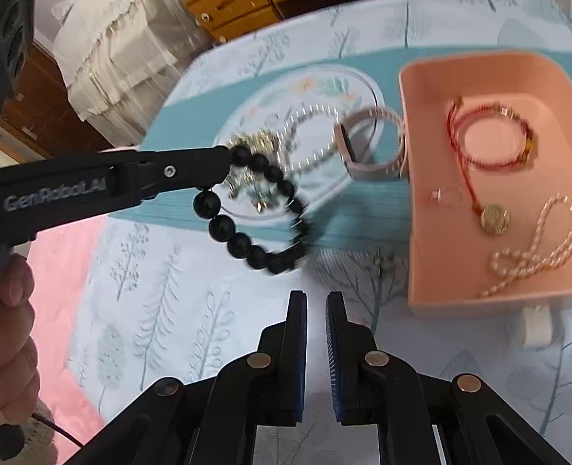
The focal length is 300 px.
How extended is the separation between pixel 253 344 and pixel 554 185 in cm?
24.4

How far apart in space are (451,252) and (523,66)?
0.159 metres

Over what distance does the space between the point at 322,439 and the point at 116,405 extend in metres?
0.262

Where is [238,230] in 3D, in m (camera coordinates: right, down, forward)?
(-0.043, -0.002, 0.264)

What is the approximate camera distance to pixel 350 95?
26.4 centimetres

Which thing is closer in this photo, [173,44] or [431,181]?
[431,181]

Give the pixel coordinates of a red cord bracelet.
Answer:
(490, 138)

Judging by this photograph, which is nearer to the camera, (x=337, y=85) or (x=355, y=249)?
(x=355, y=249)

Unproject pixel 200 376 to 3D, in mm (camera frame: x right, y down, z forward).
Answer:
(-74, 120, 224)

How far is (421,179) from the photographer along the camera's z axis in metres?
0.169

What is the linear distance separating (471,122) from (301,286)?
0.592 feet

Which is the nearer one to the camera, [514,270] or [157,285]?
[514,270]

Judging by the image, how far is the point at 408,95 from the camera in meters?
0.183

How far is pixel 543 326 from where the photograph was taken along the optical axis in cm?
9.6

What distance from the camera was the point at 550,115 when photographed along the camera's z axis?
149mm

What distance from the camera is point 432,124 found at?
201 mm

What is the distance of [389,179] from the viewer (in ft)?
0.678

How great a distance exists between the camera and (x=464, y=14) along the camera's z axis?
0.236 metres

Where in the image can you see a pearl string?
(539, 245)
